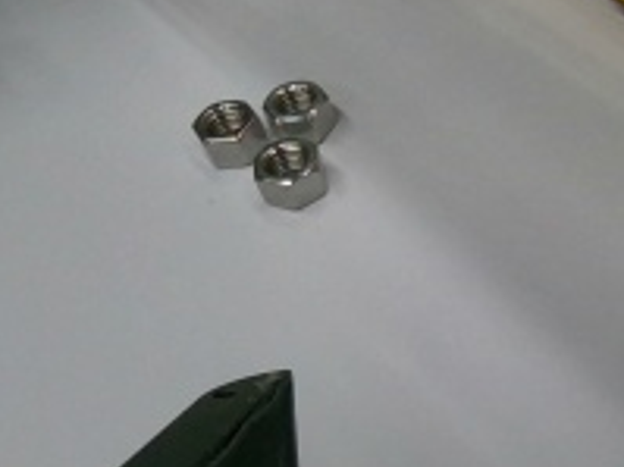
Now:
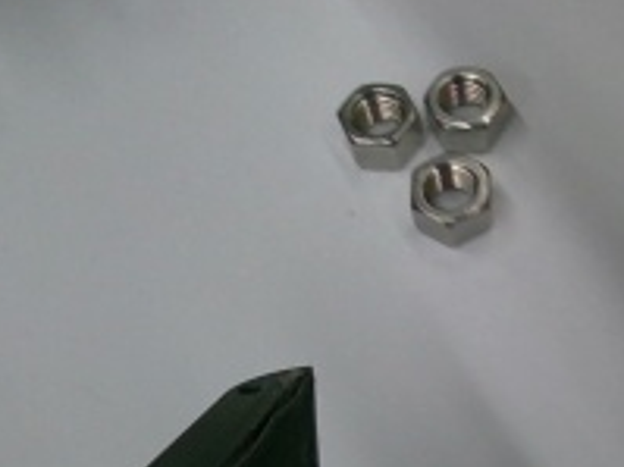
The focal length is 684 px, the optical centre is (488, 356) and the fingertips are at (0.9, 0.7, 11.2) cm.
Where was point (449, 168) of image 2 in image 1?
[285, 150]
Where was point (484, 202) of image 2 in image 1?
[314, 167]
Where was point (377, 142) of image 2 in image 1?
[226, 140]
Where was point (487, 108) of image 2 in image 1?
[314, 106]
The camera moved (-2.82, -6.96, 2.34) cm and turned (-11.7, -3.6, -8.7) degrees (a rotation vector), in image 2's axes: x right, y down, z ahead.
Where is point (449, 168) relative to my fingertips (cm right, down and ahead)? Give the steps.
Same point in image 1: (285, 150)
Lens distortion: small
Corrected for the turn = (285, 150) rotated by (11.7, 3.6, 8.7) degrees = (361, -38)
Disparity in y = -38 - 168 = -206 px
Pixels from centre = -38 - 356 = -394 px
Depth = (focal length · move down - pixels from centre · move ahead) / disparity = (684 · (-6.96) - (-394) · 2.34) / (-206) = (-4760.64 - (-921.96)) / (-206) = -3838.68 / (-206) = 18.6 cm
Right of the camera = (x - centre x) · depth / focal length = (449 - 488) · 18.6 / 684 = -1.1 cm
Down from the camera = (y - centre y) · depth / focal length = (168 - 356) · 18.6 / 684 = -5.1 cm
Offset = (right, down, depth) - fingertips = (-1.1, -5.1, 18.6) - (0.9, 0.7, 11.2) = (-2.0, -5.8, 7.4) cm
Would the fingertips close on that exact spot? no
